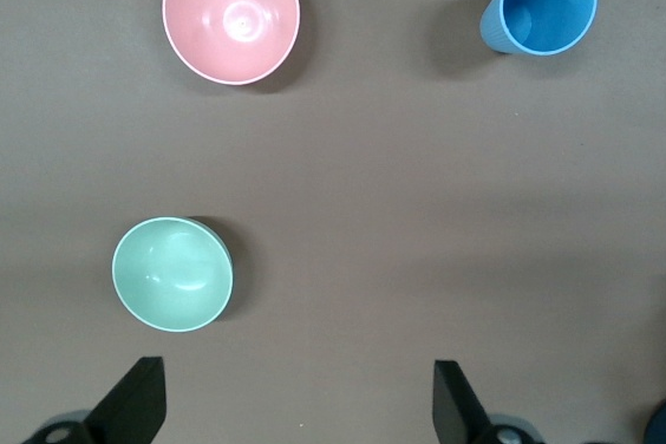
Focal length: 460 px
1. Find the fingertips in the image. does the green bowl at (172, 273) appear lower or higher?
higher
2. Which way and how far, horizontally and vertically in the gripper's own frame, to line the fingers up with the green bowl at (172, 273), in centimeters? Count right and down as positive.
[-18.1, 7.0]
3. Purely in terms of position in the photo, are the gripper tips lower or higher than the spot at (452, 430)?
higher
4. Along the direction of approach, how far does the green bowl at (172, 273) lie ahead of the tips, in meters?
0.388
